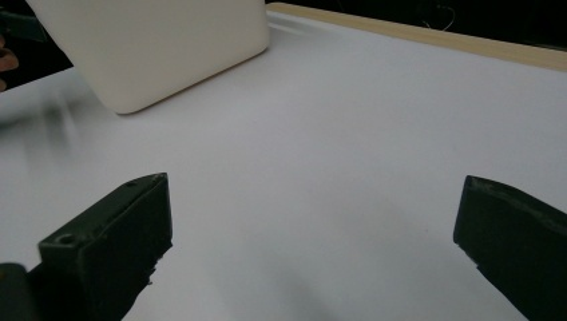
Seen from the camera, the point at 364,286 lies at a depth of 6.4 in.
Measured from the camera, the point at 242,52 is 15.5 in away.
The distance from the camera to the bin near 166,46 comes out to 13.0 in.
